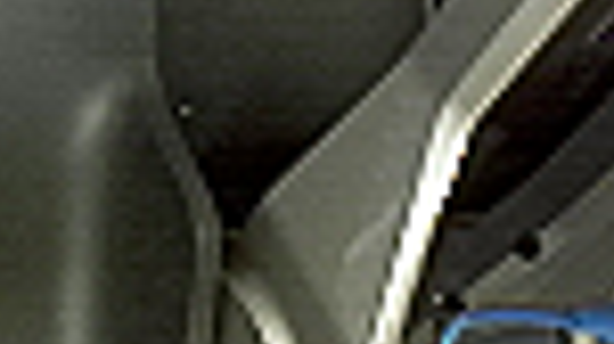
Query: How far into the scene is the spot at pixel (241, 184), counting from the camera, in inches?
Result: around 13.7 in
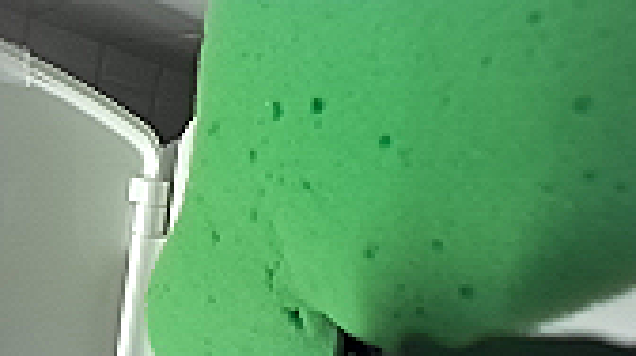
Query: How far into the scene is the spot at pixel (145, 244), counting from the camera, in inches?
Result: around 9.1 in
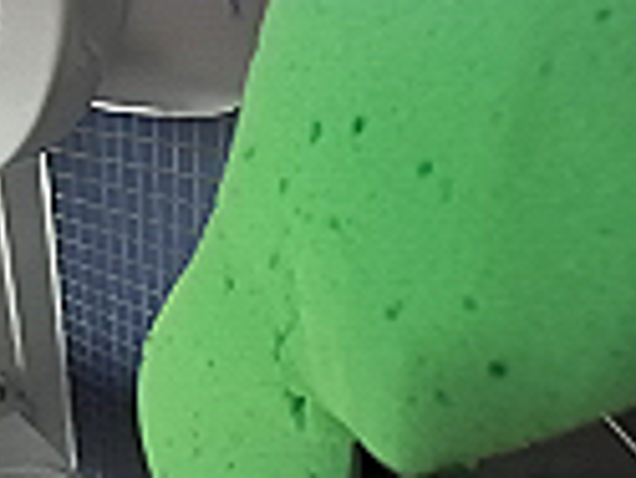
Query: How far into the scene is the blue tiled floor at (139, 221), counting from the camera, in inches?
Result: around 34.3 in
